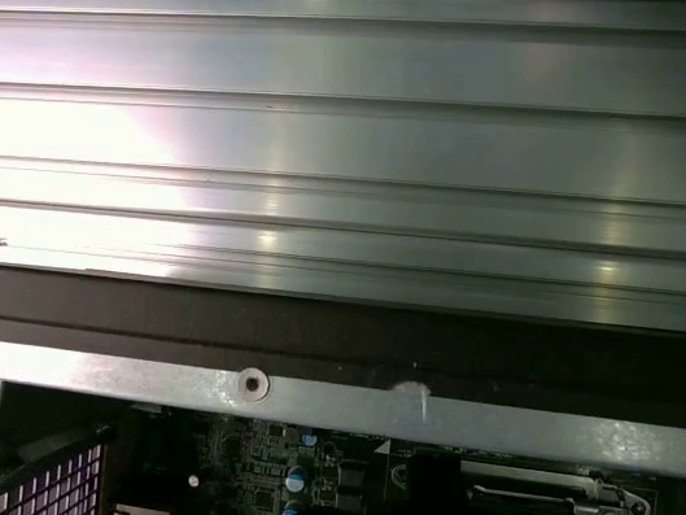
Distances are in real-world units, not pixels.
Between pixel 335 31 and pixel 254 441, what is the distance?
0.190 meters

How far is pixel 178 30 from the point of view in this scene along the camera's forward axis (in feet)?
0.815

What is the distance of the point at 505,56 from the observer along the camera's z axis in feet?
0.762

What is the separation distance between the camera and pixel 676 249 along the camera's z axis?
0.220 metres

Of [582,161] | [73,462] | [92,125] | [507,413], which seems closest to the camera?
[507,413]

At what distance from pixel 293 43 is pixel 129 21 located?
8.5 centimetres

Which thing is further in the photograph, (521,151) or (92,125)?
(92,125)

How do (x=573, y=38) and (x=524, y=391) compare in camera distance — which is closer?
(x=524, y=391)

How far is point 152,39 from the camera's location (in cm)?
24.9

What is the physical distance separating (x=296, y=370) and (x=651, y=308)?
198 mm

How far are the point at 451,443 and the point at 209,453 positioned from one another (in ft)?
0.589

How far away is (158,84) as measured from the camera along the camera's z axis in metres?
0.247

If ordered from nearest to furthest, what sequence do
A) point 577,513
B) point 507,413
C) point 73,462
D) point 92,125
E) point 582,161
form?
point 507,413, point 73,462, point 577,513, point 582,161, point 92,125

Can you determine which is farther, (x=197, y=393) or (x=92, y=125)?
(x=92, y=125)

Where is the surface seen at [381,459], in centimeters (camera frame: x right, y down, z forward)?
(1.7, 8.7, 21.8)

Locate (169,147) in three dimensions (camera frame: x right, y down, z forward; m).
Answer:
(-0.084, -0.053, 0.245)

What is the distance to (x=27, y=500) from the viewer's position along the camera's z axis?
5.87 inches

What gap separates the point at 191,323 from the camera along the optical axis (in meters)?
0.076

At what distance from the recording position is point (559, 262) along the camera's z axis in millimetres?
224

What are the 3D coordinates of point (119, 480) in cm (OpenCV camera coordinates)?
(-9.2, 9.2, 20.2)

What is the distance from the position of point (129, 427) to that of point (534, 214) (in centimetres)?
19.5

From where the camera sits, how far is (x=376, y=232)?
0.766 feet

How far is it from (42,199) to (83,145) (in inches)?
1.35
